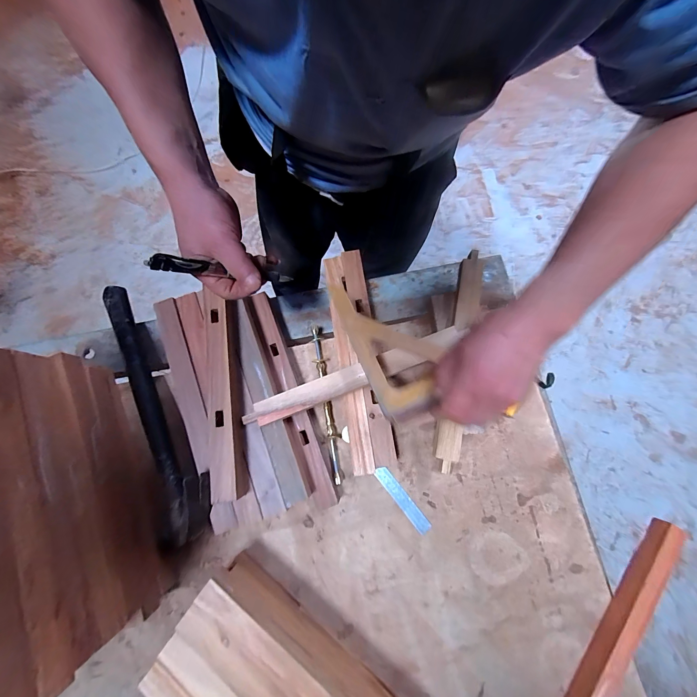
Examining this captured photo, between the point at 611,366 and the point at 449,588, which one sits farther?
the point at 611,366

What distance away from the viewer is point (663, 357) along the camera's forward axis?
1.25m

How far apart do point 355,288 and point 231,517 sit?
1.157ft

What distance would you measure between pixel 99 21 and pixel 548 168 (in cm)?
162.6

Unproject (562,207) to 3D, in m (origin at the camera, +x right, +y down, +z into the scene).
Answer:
(0.900, -0.593, 1.270)

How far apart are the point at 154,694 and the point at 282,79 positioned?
23.60 inches

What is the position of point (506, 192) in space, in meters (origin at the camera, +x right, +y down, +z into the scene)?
(0.697, -0.688, 1.331)

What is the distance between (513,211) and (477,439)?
1258mm

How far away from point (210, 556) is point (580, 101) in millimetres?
2085

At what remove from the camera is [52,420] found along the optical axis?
35.1 centimetres

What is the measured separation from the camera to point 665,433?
1136 mm

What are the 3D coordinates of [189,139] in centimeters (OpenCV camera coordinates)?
(-15.6, -20.6, 29.8)

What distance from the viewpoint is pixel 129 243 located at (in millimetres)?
1284

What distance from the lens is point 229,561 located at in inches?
16.40

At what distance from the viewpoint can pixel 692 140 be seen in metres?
0.23

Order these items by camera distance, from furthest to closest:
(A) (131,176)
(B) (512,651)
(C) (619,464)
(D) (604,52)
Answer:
1. (A) (131,176)
2. (C) (619,464)
3. (B) (512,651)
4. (D) (604,52)

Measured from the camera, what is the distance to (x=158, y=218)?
1.34 meters

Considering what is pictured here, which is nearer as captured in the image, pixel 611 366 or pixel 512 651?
pixel 512 651

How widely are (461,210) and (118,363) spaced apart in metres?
1.41

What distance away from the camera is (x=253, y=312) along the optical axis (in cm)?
46.2

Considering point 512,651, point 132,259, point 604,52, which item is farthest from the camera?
point 132,259

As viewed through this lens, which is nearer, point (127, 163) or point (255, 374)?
point (255, 374)

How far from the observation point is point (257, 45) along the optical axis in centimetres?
24.5
